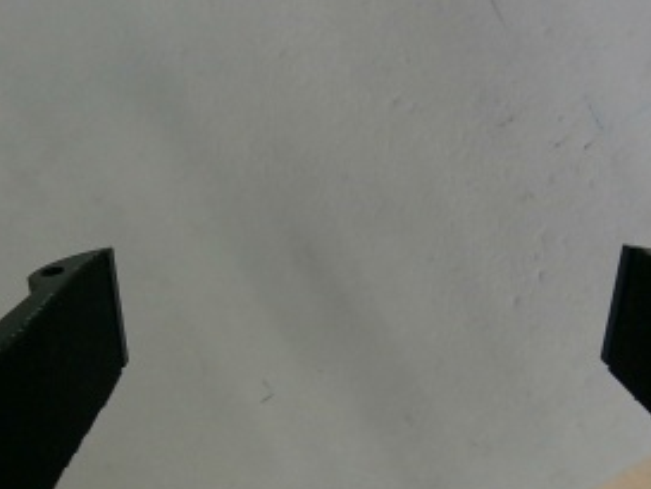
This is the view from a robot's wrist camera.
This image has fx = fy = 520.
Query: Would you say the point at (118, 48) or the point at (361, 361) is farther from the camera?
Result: Of the two, the point at (118, 48) and the point at (361, 361), the farther is the point at (361, 361).
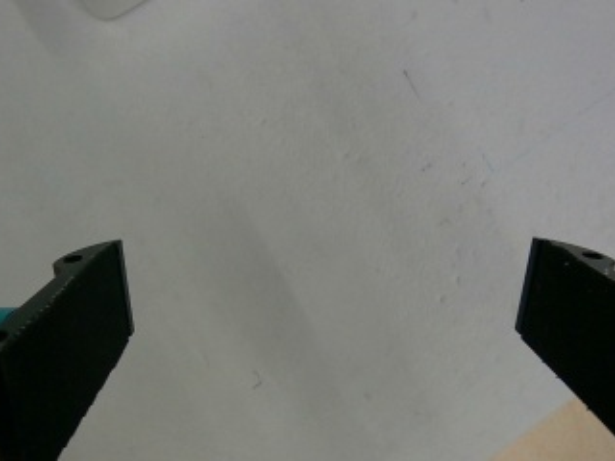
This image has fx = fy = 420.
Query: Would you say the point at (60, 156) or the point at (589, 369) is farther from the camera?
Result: Of the two, the point at (60, 156) and the point at (589, 369), the farther is the point at (60, 156).
